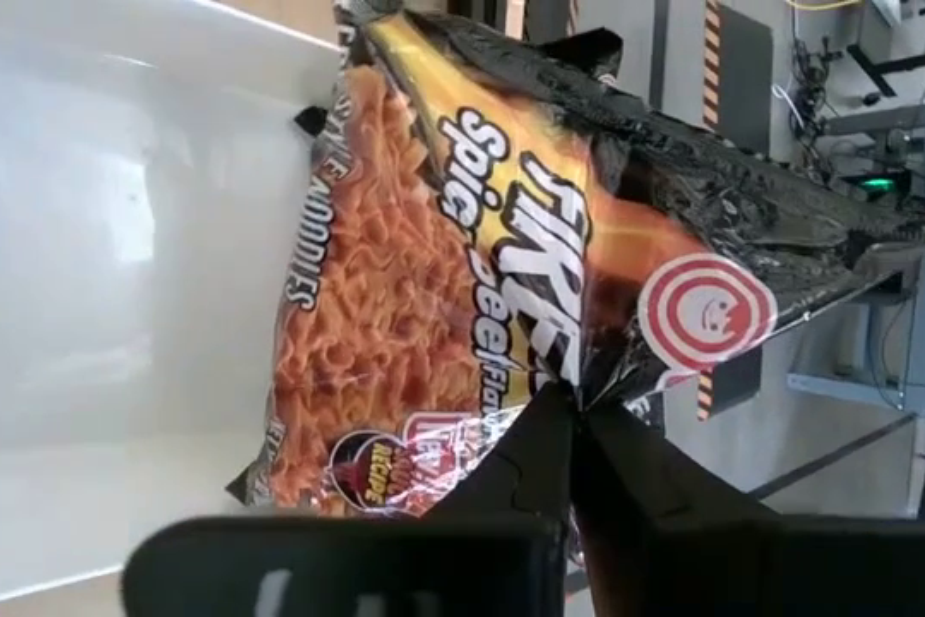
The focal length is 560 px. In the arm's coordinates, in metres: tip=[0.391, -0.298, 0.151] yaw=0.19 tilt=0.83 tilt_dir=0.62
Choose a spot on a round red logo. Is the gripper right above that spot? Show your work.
Round red logo: pixel (706, 312)
Going straight down, the gripper lands at: (280, 344)
Gap right in the image ≈ 0.007 m
Gap up in the image ≈ 0.018 m
Image right, in the arm's axes = (cos(yaw), sin(yaw)) = (cos(0.19), sin(0.19)) = (0.982, 0.189)
Image up, in the arm's axes = (-sin(yaw), cos(yaw)) = (-0.189, 0.982)
Move = gap right * image right + gap up * image up = 0.007 * (0.982, 0.189) + 0.018 * (-0.189, 0.982) = (0.003, 0.019) m
New position = tip + move = (0.391, -0.298) + (0.003, 0.019) = (0.394, -0.279) m
Distance to move = sqrt(0.003^2 + 0.019^2) = 0.019 m
Lined up (within 0.02 m)? 0.019 < 0.02, so yes
